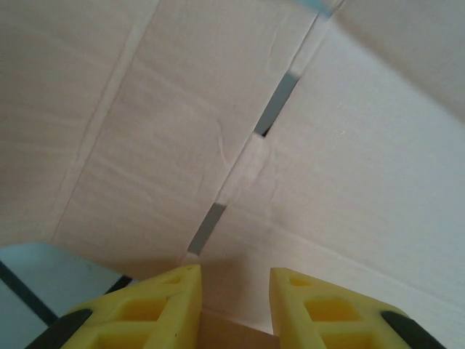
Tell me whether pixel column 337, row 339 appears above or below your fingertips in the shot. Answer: below
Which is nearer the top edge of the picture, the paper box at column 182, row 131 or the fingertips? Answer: the paper box at column 182, row 131
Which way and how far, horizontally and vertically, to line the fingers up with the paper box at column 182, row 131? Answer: 1.6 centimetres left and 4.6 centimetres up
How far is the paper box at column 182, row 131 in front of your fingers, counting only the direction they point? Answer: approx. 1.5 centimetres
